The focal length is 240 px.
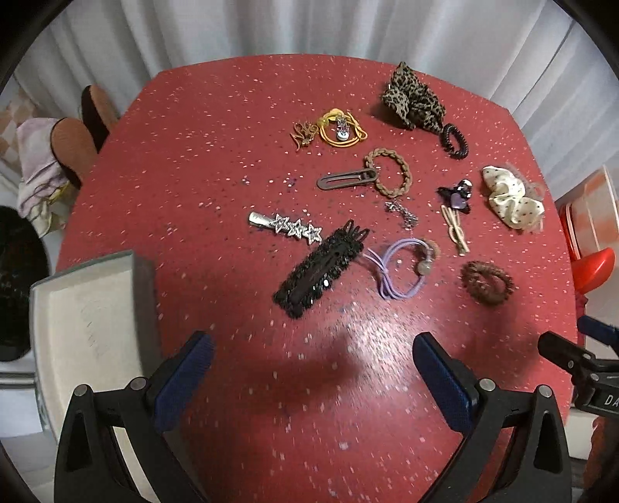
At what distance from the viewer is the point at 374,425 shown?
16.2 centimetres

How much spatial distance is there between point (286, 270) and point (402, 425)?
16.9cm

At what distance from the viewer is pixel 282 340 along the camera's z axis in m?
0.179

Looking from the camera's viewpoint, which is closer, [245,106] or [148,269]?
[148,269]

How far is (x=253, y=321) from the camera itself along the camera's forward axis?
18.2cm

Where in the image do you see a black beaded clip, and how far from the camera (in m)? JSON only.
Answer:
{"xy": [321, 273], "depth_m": 0.185}

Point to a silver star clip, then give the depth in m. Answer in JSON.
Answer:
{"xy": [293, 228], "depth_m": 0.197}

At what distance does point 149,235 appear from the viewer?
0.651 feet

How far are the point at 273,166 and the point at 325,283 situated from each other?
129mm

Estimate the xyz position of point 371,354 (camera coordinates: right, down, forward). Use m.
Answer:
(0.048, 0.071, 0.179)

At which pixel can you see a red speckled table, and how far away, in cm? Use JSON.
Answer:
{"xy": [232, 163], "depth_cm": 22.3}

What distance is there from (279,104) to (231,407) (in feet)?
1.084

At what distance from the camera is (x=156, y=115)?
24.9 centimetres

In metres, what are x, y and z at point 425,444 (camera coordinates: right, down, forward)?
(0.104, 0.165, 0.156)

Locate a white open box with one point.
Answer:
(89, 333)

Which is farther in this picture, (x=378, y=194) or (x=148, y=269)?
(x=378, y=194)

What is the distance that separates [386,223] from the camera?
8.30 inches

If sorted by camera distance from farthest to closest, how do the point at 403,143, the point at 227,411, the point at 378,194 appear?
1. the point at 403,143
2. the point at 378,194
3. the point at 227,411

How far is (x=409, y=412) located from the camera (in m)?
0.165

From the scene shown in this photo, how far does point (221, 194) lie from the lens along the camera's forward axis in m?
0.212

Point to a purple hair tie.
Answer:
(402,273)

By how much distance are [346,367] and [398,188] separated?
6.80 inches

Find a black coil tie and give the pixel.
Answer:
(455, 140)
